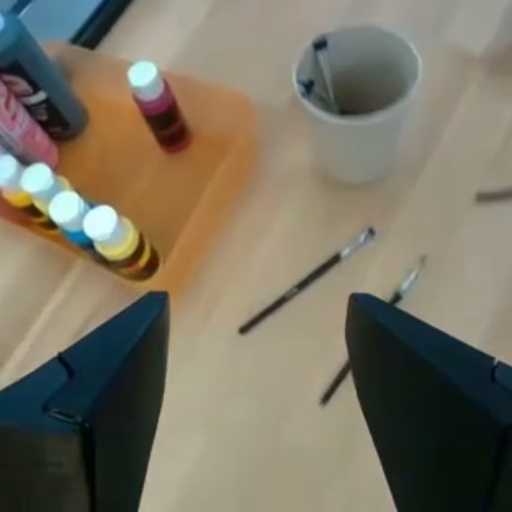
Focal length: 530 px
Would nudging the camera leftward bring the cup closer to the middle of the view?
no

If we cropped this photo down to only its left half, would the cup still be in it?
no

